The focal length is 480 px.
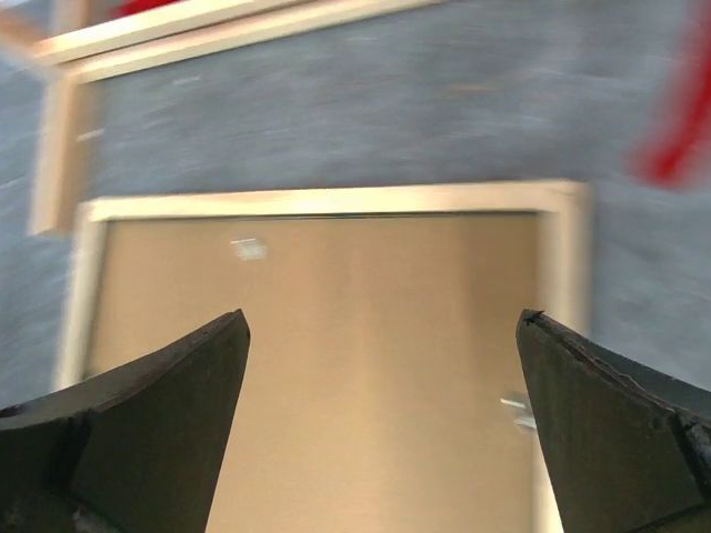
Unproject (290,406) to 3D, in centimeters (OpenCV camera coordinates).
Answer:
(-3.9, 8.6, 29.6)

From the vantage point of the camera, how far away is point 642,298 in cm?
23.3

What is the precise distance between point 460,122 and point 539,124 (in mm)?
46

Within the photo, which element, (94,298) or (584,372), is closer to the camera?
(584,372)

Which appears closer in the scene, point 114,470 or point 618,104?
point 114,470

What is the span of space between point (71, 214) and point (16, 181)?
85 millimetres

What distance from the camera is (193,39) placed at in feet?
1.193

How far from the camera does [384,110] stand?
11.97 inches

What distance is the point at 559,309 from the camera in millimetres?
242

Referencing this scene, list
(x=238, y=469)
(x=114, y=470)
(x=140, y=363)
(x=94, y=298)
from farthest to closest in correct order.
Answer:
(x=94, y=298), (x=238, y=469), (x=140, y=363), (x=114, y=470)

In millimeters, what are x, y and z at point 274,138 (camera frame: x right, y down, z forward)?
(-54, -88, 332)

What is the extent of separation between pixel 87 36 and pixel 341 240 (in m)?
0.255

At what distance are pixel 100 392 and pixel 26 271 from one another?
0.386 meters

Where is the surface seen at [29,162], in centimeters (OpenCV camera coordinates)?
(-27.5, -8.8, 42.3)

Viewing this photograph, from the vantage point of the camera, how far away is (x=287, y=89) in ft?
1.100

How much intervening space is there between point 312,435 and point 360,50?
0.248 m

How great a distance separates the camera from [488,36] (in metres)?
0.286

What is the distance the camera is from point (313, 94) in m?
0.326

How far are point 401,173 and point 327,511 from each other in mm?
204

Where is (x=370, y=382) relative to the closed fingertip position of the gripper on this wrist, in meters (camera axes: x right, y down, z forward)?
(0.001, 0.050, 0.130)

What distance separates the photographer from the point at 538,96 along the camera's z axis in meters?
0.269

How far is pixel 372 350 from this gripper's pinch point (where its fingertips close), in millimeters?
136

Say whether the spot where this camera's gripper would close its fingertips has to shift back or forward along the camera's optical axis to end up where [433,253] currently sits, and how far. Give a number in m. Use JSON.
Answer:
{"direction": "forward", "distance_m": 0.128}

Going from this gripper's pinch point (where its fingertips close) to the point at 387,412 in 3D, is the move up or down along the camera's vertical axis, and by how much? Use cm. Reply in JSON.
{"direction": "down", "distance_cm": 6.6}

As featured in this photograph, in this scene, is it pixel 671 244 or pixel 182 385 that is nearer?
pixel 182 385

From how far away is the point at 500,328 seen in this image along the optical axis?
0.256 metres

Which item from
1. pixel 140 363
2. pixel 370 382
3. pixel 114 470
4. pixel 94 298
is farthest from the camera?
pixel 94 298
